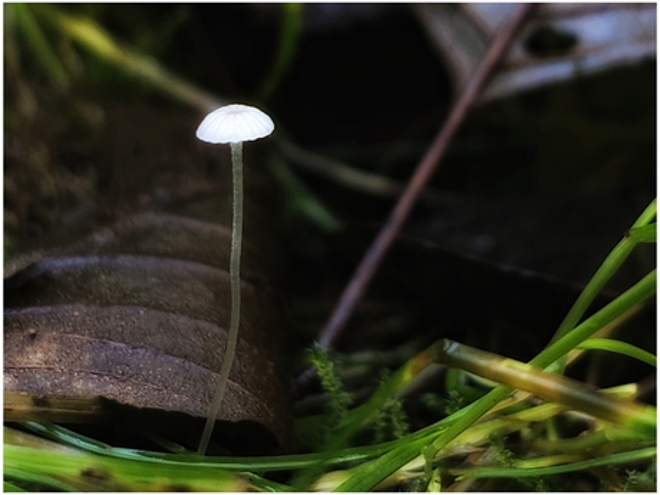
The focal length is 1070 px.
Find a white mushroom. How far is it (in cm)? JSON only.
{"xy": [231, 134], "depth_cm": 10.2}
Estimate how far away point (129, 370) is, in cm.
11.1
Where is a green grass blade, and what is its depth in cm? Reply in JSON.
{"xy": [620, 349], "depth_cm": 11.0}
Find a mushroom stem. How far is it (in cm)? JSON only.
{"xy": [234, 297], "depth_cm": 10.6}
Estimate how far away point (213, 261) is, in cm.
12.9
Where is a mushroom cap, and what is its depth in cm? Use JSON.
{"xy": [234, 125], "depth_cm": 10.3}
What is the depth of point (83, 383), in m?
0.110
